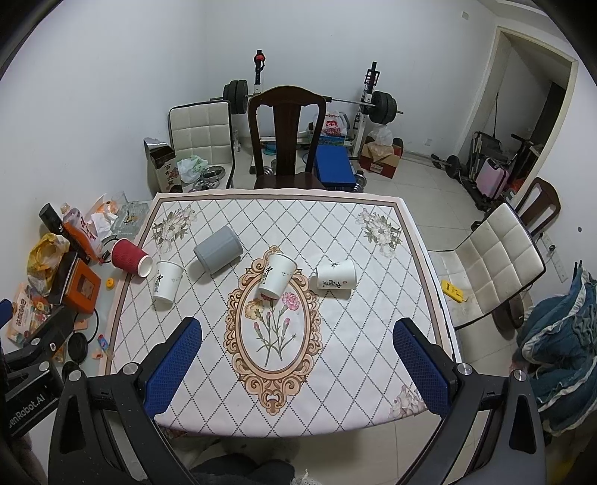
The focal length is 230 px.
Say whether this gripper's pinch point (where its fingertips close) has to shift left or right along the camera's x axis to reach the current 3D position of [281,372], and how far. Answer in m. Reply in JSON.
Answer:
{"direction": "left", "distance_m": 0.034}

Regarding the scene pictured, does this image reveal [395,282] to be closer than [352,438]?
Yes

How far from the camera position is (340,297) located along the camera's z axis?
551 mm

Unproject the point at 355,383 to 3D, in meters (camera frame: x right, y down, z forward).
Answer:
(0.126, 0.280, 0.431)

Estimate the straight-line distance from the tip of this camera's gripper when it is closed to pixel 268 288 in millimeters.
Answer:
375

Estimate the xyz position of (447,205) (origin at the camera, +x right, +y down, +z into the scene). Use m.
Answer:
(1.580, -0.504, 2.008)

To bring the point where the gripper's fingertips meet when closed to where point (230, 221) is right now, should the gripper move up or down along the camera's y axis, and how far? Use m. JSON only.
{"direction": "up", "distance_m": 0.134}

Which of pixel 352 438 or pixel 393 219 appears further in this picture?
pixel 352 438

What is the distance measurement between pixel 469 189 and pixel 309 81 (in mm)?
2248

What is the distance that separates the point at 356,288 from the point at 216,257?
0.338 m

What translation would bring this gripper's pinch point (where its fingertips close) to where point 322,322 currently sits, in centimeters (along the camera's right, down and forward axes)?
(5.9, 12.1, 38.3)

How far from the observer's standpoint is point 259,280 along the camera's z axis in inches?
22.22

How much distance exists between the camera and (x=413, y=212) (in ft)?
6.127

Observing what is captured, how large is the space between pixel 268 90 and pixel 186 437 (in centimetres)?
156.6

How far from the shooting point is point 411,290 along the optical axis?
1.882ft

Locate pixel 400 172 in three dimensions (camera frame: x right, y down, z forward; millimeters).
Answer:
(1151, -899, 2256)

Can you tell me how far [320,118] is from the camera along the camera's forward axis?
3.714ft

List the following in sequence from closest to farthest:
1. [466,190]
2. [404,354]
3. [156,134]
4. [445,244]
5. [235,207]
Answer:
[404,354] < [235,207] < [156,134] < [445,244] < [466,190]

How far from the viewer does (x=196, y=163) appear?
122.5 cm

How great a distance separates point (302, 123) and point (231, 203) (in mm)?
1804

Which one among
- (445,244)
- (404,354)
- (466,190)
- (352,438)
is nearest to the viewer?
(404,354)

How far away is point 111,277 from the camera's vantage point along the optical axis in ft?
1.731

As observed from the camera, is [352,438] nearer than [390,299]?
No

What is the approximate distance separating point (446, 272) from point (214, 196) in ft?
3.609

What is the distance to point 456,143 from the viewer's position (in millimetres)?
2253

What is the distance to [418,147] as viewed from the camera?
2378 mm

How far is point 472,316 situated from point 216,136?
175.0cm
